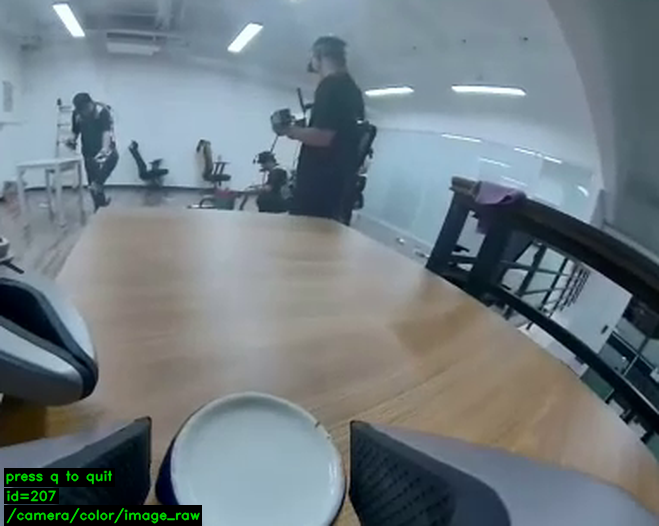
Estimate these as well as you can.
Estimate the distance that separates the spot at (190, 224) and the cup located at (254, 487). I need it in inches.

24.9 inches

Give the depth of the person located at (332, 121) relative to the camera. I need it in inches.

49.0 inches

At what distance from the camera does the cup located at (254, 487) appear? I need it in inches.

2.0 inches

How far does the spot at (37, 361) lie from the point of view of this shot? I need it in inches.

2.3 inches

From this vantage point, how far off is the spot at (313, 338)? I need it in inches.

11.6 inches

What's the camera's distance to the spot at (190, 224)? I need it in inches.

22.6 inches

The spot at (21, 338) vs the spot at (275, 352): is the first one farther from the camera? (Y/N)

N

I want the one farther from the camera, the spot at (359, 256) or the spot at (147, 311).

The spot at (359, 256)

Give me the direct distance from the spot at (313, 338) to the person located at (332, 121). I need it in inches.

48.3 inches

